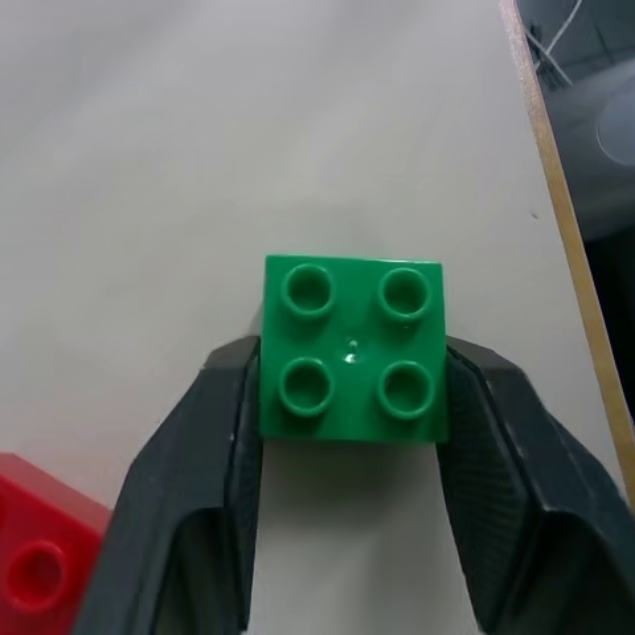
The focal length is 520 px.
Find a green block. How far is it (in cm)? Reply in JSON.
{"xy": [353, 330], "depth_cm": 9.1}
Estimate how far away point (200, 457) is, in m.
0.067
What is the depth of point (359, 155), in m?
0.121
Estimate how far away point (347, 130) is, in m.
0.125
